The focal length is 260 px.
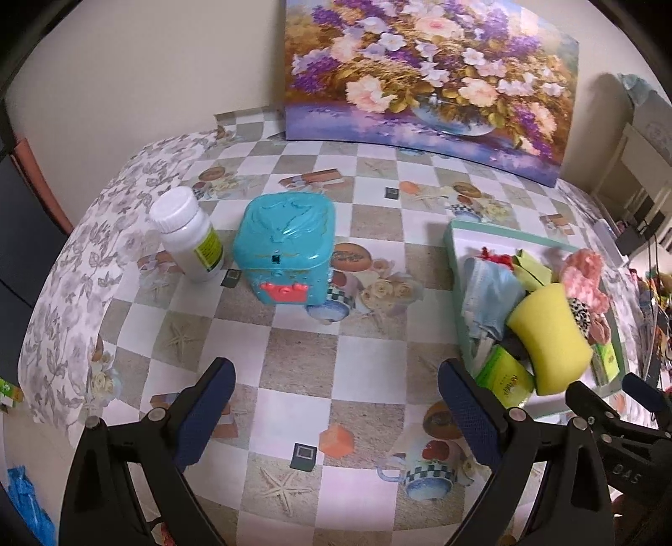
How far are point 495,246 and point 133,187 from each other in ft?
2.221

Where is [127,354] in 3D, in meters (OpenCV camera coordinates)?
(-0.245, 0.078, 0.224)

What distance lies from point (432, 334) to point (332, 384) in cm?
11.0

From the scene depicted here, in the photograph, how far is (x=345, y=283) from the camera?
27.2cm

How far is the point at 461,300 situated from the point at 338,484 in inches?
8.03

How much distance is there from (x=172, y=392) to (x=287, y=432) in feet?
0.410

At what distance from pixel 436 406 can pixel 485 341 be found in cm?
7.4

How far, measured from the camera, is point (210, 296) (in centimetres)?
26.4

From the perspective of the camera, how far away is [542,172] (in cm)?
37.6

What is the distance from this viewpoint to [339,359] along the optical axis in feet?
0.757

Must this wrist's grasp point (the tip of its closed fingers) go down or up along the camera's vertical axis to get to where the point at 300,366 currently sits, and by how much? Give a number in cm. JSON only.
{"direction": "down", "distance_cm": 3.6}

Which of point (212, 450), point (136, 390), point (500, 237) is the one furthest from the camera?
point (500, 237)

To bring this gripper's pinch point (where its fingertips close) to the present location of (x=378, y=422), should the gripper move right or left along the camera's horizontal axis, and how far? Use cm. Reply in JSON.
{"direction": "right", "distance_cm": 3.8}

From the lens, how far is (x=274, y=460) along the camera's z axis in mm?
183

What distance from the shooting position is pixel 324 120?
0.397 metres

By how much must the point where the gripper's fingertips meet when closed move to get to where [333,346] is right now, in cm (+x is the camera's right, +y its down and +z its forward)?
(-0.1, 2.0, 10.7)

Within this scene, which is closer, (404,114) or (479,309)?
(479,309)

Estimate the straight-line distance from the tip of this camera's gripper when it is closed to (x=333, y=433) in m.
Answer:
0.111

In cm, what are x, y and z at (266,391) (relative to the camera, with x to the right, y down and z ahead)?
(-6.2, 9.3, 21.5)

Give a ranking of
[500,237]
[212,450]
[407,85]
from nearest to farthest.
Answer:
[212,450], [500,237], [407,85]

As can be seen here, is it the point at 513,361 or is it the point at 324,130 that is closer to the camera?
the point at 513,361

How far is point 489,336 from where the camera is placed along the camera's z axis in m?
0.203

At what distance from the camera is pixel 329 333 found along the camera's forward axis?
24.4 cm

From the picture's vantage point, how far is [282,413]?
20.5 cm

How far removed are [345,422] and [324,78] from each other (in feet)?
1.649

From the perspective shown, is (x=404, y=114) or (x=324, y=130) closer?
(x=404, y=114)

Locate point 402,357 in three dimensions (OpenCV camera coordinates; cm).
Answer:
(6.4, 6.5, 23.1)
